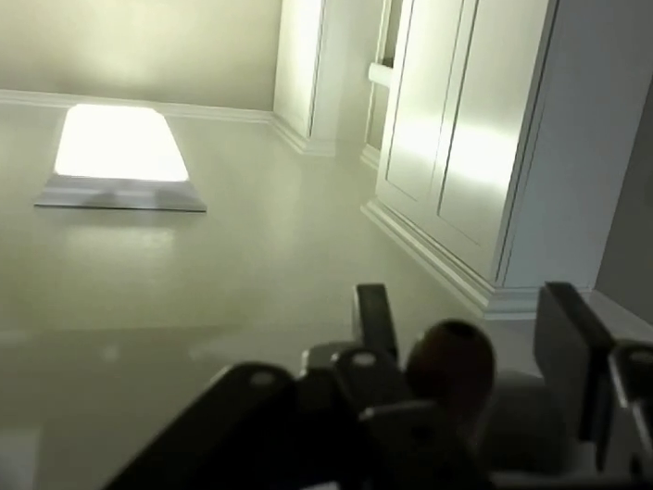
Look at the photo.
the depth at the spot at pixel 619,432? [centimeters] 12.0cm
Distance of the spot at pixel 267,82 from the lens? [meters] 4.123m
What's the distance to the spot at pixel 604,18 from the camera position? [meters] 1.694m
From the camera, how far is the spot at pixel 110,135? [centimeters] 304.5cm
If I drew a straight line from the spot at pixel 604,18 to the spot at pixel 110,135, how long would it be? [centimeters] 212.8cm
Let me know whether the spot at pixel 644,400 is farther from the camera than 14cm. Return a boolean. false
